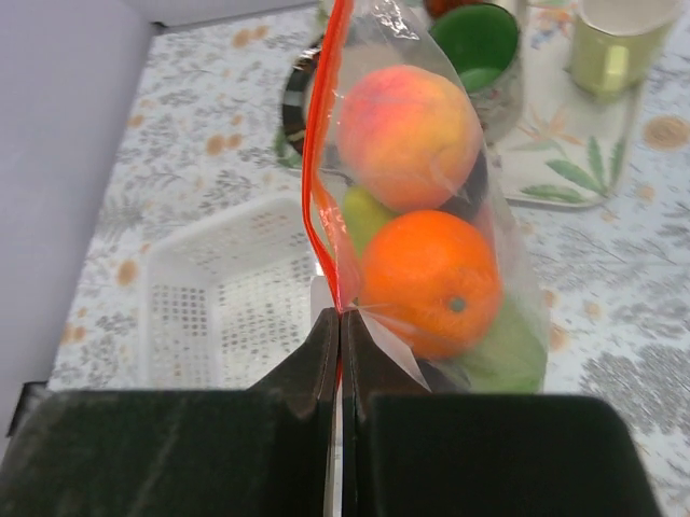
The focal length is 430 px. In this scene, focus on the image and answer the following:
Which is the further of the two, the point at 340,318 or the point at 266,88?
the point at 266,88

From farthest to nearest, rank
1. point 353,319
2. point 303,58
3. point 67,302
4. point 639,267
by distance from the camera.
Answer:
point 67,302, point 303,58, point 639,267, point 353,319

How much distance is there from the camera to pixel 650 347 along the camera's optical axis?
0.395m

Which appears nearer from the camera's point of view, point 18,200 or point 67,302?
point 18,200

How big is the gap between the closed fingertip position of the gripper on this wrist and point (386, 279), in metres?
0.025

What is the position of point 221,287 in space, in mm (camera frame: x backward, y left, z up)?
(-625, 183, -35)

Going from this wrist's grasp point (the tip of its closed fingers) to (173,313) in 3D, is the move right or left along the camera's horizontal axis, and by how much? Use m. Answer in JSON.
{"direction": "left", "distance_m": 0.233}

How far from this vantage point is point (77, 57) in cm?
75.4

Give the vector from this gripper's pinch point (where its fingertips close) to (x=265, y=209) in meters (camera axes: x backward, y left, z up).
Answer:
(-0.373, 0.097, 0.085)

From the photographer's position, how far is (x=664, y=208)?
41.6 centimetres

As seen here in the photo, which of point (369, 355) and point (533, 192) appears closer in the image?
point (369, 355)

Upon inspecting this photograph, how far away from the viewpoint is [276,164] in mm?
635

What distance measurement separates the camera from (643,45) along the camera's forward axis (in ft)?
1.203

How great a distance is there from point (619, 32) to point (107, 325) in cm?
78.8

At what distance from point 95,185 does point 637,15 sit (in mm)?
866

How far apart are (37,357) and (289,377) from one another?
885mm

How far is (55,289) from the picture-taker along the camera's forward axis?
0.773 metres

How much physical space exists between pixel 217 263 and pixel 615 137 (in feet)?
1.697

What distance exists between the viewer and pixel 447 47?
1.448 ft

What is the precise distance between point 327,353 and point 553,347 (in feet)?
1.311

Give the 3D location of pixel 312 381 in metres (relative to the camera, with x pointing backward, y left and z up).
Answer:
(-0.082, 0.006, -0.023)

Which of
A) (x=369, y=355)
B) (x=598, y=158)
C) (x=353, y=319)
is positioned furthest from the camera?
(x=598, y=158)

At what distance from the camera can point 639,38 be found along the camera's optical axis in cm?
35.7

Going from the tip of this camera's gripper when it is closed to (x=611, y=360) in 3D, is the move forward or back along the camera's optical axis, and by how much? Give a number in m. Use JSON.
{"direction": "forward", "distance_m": 0.256}

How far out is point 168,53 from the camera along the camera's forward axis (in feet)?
2.667

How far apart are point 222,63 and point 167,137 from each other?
16.4 cm

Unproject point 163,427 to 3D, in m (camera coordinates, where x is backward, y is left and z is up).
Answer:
(-0.032, 0.014, -0.012)
